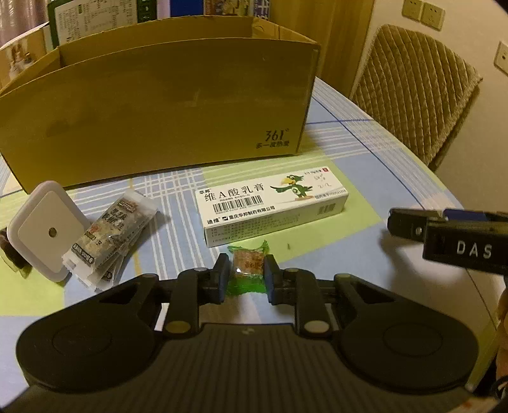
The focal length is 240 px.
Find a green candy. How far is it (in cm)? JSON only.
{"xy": [247, 272], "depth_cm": 14.4}
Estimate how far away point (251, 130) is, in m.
0.224
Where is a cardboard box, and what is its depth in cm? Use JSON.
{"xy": [159, 111], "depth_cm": 18.1}
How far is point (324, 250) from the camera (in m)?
0.186
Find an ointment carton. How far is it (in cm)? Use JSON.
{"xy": [273, 206], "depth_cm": 18.0}
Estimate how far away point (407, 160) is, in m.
0.288
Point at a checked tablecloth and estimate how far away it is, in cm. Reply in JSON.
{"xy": [365, 165], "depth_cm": 26.8}
